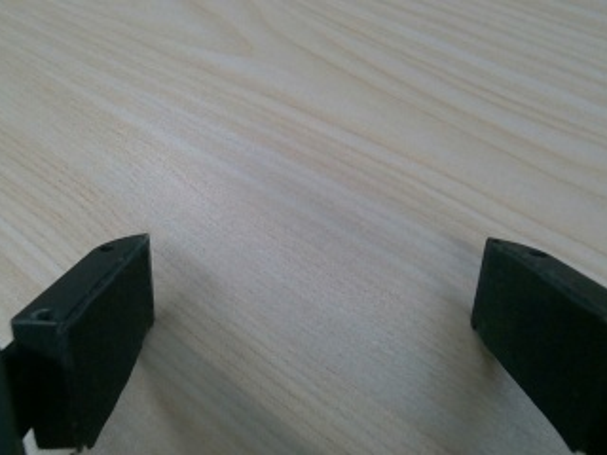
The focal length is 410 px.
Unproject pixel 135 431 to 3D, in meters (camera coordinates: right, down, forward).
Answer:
(-0.037, 0.046, 0.089)

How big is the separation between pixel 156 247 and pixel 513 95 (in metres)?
0.129

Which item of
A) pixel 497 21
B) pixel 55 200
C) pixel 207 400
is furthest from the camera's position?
pixel 497 21

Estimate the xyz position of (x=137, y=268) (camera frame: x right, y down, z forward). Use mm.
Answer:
(-32, 8, 78)

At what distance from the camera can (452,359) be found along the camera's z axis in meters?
0.102

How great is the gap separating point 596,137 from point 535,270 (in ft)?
0.302

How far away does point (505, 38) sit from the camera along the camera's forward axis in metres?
0.162

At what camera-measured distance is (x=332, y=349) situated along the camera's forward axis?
0.101 meters

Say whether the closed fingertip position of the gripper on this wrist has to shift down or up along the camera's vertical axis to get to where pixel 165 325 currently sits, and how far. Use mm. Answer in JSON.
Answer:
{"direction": "down", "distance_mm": 18}

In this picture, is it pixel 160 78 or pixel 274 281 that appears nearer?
pixel 274 281

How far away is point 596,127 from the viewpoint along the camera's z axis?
0.142m

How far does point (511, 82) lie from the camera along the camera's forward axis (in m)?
0.151

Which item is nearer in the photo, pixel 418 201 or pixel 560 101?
pixel 418 201

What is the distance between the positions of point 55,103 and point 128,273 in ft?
0.307

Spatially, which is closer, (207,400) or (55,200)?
(207,400)

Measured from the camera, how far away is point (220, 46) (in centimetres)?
15.1

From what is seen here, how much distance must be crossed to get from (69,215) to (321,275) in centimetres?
7.4

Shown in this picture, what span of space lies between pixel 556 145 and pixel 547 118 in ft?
0.037

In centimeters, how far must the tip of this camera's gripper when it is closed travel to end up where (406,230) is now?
3.0

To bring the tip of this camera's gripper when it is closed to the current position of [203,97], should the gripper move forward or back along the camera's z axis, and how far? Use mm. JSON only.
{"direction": "forward", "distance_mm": 25}

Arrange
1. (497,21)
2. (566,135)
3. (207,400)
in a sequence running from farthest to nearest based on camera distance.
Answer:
(497,21) → (566,135) → (207,400)

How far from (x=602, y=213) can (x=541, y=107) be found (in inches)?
1.66

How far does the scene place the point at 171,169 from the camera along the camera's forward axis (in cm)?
12.3

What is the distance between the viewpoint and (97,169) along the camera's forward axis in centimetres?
12.1

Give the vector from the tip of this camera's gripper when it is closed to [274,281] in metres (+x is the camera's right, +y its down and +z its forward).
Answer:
(-0.008, 0.008, -0.004)

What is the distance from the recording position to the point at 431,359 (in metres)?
0.102

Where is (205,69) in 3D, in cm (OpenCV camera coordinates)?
(-3.5, -5.7, 14.5)
